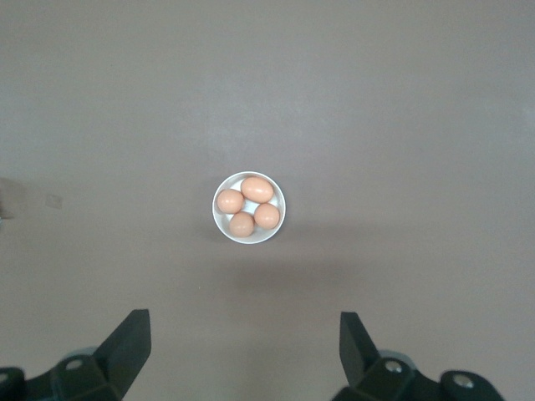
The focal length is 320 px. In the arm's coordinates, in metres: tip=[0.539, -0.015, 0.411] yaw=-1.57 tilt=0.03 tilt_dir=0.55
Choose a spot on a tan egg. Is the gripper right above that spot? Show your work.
Tan egg: at (266, 213)
Where the gripper would land: (264, 218)
Gap right in the image ≈ 0.003 m
Gap up in the image ≈ 0.008 m
Image right, in the arm's axes = (cos(yaw), sin(yaw)) = (cos(-1.57), sin(-1.57)) = (0.001, -1.000)
Image up, in the arm's axes = (-sin(yaw), cos(yaw)) = (1.000, 0.001)
Move = gap right * image right + gap up * image up = 0.003 * (0.001, -1.000) + 0.008 * (1.000, 0.001) = (0.008, -0.003) m
New position = tip + move = (0.539, -0.015) + (0.008, -0.003) = (0.547, -0.018) m
Distance to move = sqrt(0.008^2 + (-0.003)^2) = 0.009 m
Lined up (within 0.02 m)? 0.009 < 0.02, so yes
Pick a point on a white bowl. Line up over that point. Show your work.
White bowl: at (232, 183)
Where the gripper would land: (264, 218)
Gap right in the image ≈ -0.054 m
Gap up in the image ≈ 0.057 m
Image right, in the arm's axes = (cos(yaw), sin(yaw)) = (cos(-1.57), sin(-1.57)) = (0.001, -1.000)
Image up, in the arm's axes = (-sin(yaw), cos(yaw)) = (1.000, 0.001)
Move = gap right * image right + gap up * image up = -0.054 * (0.001, -1.000) + 0.057 * (1.000, 0.001) = (0.057, 0.054) m
New position = tip + move = (0.539, -0.015) + (0.057, 0.054) = (0.596, 0.039) m
Distance to move = sqrt(0.057^2 + 0.054^2) = 0.079 m
Lined up before the move (within 0.02 m)? 0.079 >= 0.02, so no
